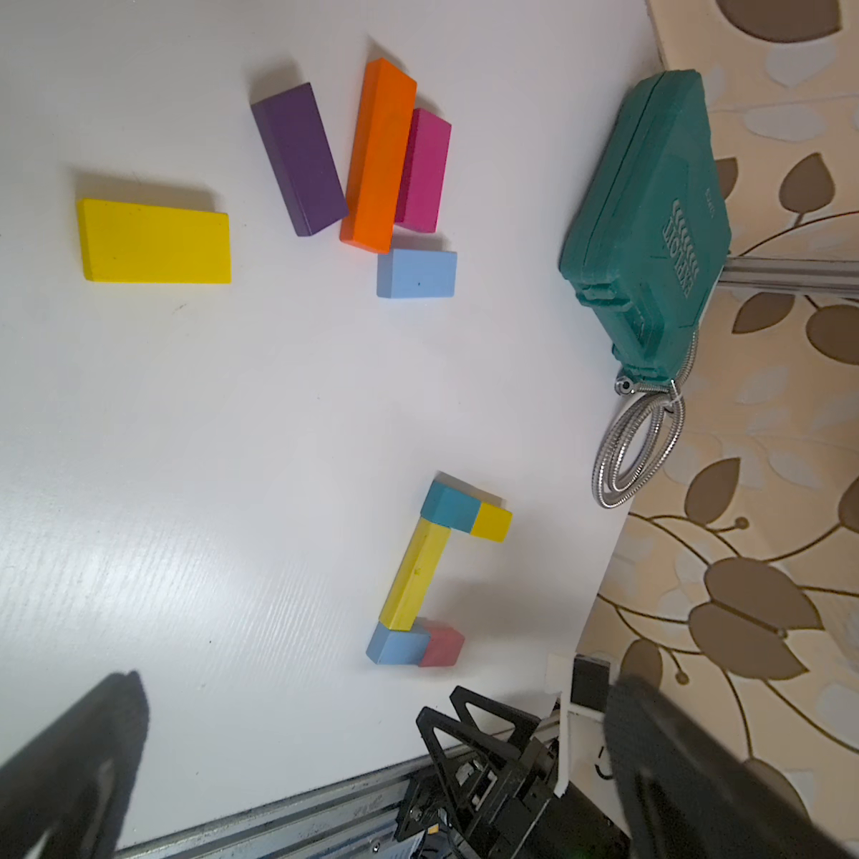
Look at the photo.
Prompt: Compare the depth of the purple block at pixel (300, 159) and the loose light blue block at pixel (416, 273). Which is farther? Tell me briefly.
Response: The more distant is the loose light blue block.

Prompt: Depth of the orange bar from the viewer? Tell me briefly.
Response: Looks like 267 mm.

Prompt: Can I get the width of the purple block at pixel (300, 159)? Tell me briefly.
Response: That'd be about 32 mm.

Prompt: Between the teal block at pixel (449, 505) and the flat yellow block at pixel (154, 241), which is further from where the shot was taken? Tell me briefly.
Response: The teal block sits farther back.

